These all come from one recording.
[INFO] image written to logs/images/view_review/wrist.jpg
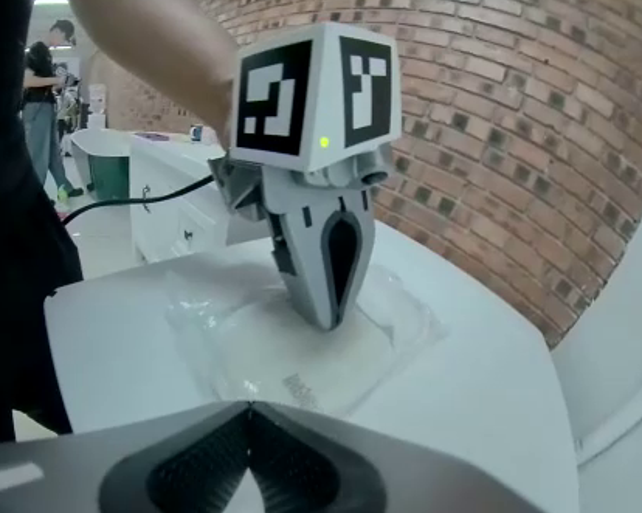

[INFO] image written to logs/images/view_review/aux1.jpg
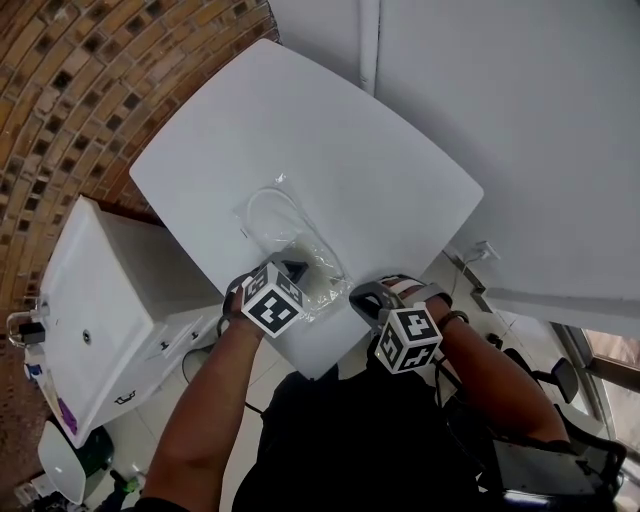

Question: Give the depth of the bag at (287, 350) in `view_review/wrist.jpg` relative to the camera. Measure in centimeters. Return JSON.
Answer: {"value_cm": 19.4}

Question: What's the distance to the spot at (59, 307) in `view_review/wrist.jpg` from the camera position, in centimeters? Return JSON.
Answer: {"value_cm": 11.6}

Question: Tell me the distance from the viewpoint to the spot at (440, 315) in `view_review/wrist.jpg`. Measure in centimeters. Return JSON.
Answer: {"value_cm": 37.4}

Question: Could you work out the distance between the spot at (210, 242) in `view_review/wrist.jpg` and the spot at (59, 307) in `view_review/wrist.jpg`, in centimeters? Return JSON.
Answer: {"value_cm": 50.2}

